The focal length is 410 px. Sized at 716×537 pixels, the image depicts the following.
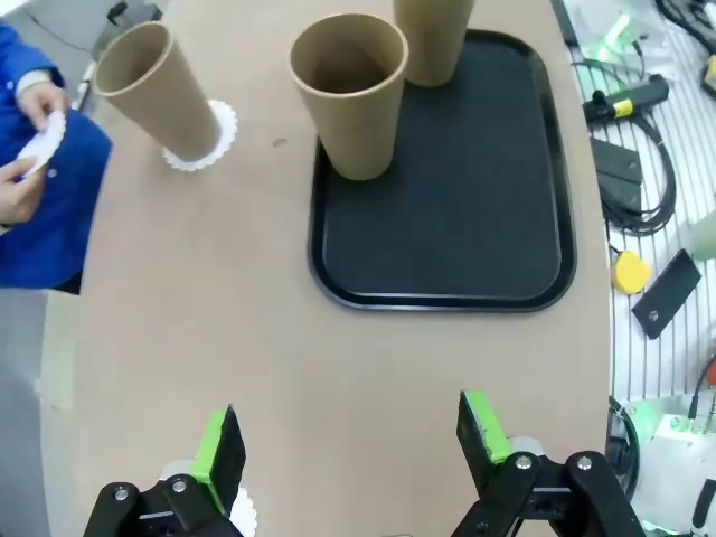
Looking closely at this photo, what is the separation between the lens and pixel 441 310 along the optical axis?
0.366 meters

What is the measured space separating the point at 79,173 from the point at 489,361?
652 millimetres

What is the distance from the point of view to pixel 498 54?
1.396 feet

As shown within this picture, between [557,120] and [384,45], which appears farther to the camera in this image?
[557,120]

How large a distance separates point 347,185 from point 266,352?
0.603 ft

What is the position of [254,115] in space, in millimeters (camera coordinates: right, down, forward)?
(-117, -181, 434)

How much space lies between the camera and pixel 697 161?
20.78 inches

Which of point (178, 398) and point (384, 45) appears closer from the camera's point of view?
point (384, 45)

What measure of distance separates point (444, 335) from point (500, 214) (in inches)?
5.21

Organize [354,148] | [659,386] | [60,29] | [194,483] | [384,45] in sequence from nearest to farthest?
1. [194,483]
2. [384,45]
3. [354,148]
4. [659,386]
5. [60,29]

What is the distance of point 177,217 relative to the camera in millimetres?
416

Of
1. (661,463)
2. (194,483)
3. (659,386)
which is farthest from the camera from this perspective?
(659,386)

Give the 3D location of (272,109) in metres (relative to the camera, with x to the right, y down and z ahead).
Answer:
(-0.096, -0.188, 0.434)

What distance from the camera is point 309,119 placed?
16.81 inches

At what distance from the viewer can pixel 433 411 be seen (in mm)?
354

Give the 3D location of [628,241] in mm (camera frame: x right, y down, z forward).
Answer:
(407, -48, 510)

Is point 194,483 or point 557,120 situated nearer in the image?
point 194,483

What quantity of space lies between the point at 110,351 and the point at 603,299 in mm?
532

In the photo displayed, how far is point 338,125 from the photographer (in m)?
0.289

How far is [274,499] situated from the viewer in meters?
0.347

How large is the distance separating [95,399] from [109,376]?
37mm

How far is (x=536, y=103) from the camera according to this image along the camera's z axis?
408mm

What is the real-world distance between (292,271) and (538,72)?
368 mm
